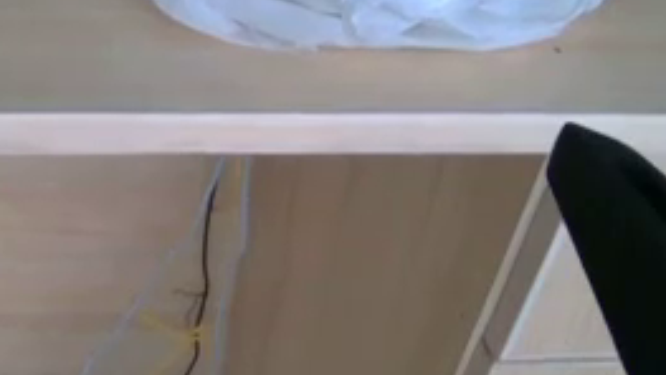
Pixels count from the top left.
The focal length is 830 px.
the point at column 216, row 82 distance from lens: 12.7 inches.
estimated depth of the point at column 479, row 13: 12.2 inches.
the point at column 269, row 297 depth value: 32.4 inches.
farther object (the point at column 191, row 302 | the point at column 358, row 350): The point at column 191, row 302.
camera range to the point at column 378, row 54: 14.3 inches.
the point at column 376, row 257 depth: 22.6 inches.
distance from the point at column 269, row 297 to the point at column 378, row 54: 19.6 inches.
